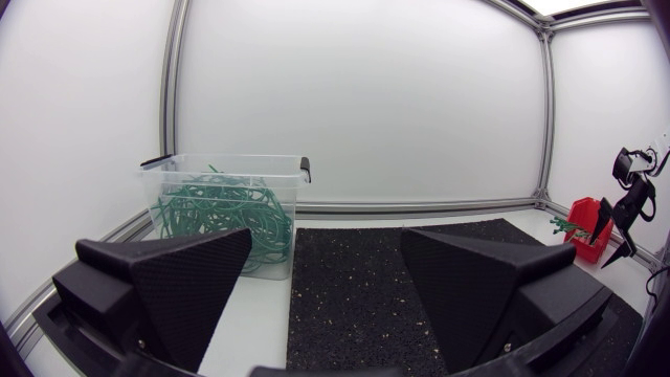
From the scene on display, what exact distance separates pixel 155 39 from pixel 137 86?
0.14 m

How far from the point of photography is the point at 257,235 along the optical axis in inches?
12.63

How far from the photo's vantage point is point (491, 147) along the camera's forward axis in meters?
0.66

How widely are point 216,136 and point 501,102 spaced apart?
36.13 inches

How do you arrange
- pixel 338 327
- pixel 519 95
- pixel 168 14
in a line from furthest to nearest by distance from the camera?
pixel 519 95 → pixel 168 14 → pixel 338 327

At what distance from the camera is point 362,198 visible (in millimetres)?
657

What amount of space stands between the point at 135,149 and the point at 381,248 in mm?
590

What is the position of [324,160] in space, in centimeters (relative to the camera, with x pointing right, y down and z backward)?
(-0.3, -2.7, -62.8)

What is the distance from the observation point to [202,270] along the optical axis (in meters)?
0.07

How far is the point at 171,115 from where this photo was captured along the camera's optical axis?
1.705 ft

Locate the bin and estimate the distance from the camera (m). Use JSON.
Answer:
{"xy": [226, 158], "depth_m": 0.457}

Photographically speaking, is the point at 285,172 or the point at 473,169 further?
the point at 473,169

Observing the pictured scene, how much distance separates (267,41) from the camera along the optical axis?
0.55 meters

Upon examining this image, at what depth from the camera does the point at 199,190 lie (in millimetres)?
297

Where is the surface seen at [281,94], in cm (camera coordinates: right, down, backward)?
(-11.4, -19.7, -58.6)

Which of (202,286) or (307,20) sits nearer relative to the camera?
(202,286)

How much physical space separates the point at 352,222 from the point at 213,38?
24.90 inches

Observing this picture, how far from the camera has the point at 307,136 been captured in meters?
0.61
